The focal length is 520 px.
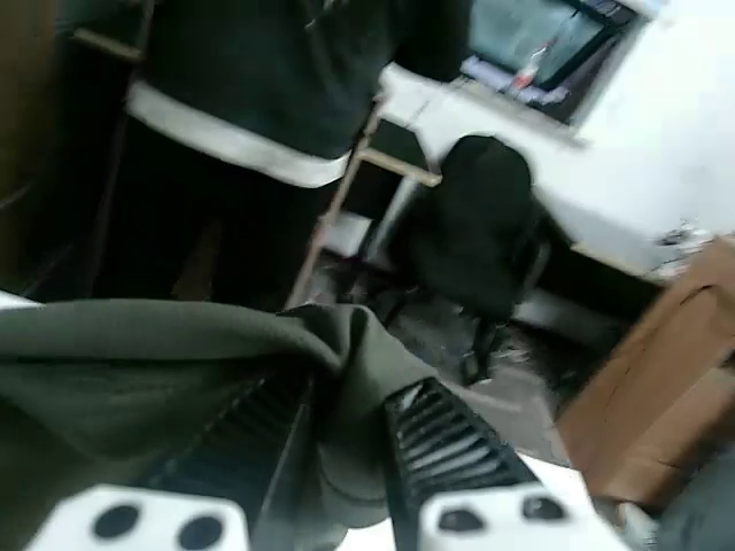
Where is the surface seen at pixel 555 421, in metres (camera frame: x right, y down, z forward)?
(0.603, 0.503, 1.792)

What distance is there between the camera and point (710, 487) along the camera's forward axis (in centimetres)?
133.9

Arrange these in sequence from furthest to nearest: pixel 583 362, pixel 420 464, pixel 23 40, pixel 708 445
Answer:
pixel 583 362, pixel 708 445, pixel 23 40, pixel 420 464

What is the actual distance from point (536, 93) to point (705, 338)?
1.09 m

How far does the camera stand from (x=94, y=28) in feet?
4.19

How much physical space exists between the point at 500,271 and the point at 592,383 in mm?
465

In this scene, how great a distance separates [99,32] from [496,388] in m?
1.59

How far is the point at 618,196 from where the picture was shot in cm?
211.4

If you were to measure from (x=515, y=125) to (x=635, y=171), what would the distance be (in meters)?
0.53

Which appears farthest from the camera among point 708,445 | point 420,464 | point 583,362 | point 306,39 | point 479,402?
point 583,362

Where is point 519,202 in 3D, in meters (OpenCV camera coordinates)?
(0.485, -0.255, 1.802)

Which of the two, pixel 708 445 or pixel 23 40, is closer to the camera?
pixel 23 40

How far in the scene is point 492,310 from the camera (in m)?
1.66

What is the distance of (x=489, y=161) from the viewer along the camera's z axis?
5.903ft

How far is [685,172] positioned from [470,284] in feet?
3.62

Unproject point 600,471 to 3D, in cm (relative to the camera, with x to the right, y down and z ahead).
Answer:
(64.2, 57.1, 152.1)

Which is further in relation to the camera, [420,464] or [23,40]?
[23,40]

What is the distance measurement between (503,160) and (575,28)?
55.0 cm

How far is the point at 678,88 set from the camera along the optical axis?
6.290 feet

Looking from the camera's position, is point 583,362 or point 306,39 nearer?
point 306,39

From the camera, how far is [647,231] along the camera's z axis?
2184mm

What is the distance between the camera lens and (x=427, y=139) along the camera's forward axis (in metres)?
2.02

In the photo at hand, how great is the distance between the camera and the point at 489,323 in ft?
5.72
